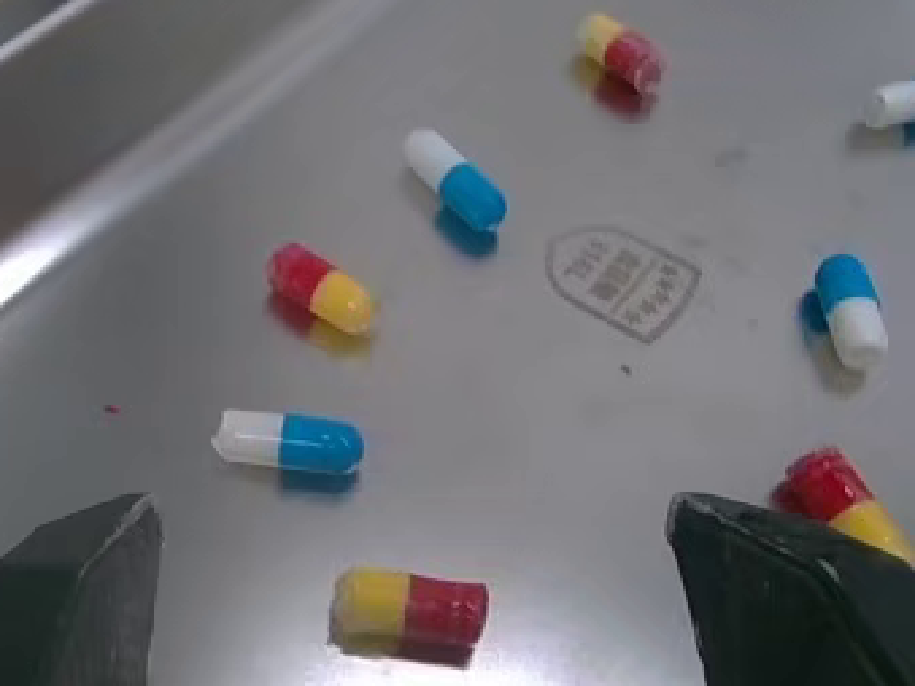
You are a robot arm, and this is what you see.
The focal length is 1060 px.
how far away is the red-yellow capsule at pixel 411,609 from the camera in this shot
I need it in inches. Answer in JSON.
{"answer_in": 5.0}

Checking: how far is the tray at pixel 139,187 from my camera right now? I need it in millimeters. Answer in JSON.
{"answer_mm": 173}

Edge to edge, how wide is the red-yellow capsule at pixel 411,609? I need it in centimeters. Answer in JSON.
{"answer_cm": 1.1}

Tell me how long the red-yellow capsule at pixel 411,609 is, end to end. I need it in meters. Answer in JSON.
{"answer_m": 0.019}

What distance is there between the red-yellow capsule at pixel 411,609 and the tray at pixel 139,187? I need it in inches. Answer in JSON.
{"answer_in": 3.4}

